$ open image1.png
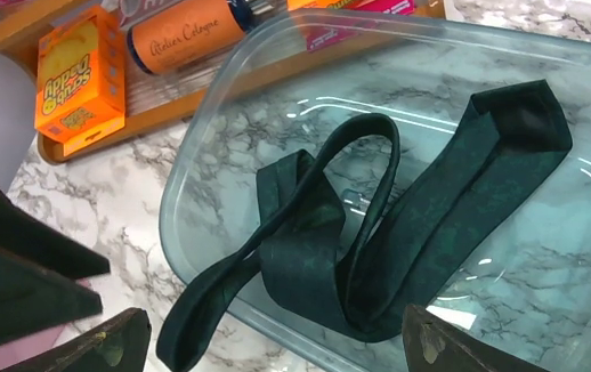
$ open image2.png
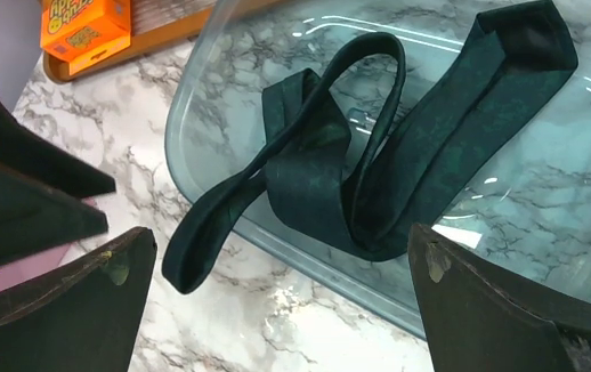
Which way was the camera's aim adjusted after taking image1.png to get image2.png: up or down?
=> Down
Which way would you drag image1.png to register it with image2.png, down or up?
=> Up
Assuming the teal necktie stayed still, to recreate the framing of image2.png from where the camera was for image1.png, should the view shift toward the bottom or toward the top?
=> Toward the bottom
